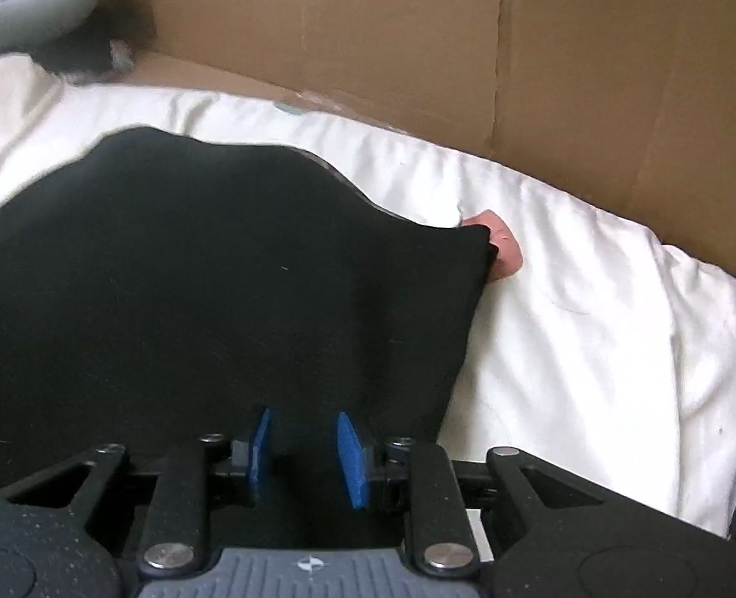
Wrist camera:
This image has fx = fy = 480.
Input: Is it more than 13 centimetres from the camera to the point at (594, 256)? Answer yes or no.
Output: Yes.
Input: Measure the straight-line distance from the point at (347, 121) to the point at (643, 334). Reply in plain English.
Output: About 28.1 centimetres, straight-line.
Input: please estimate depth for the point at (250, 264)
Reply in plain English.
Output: Looks like 23.2 centimetres.
